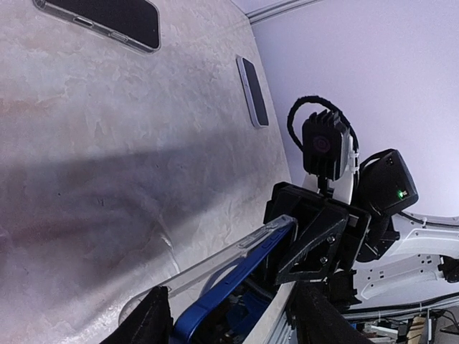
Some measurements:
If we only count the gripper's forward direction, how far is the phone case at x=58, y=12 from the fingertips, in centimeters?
Roughly 12.6 centimeters
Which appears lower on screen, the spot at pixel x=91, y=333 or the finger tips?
The spot at pixel x=91, y=333
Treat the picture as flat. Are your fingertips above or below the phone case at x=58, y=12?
Below
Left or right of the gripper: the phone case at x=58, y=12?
Left
